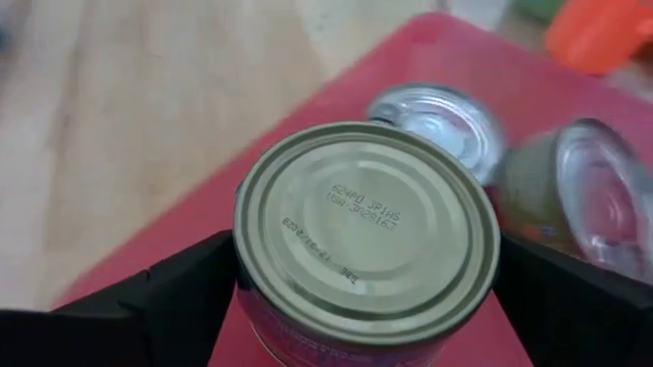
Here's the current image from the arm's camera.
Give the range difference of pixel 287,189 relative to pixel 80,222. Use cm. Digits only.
-8.9
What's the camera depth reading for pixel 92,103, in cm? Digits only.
24.6
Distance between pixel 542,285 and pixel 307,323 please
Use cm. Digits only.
5.7
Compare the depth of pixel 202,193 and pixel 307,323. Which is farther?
pixel 202,193
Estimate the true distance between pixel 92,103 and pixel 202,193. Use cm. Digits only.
12.6
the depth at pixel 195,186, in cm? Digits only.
20.9
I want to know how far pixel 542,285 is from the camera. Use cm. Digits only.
7.9
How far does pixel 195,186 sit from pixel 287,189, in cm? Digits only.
13.0
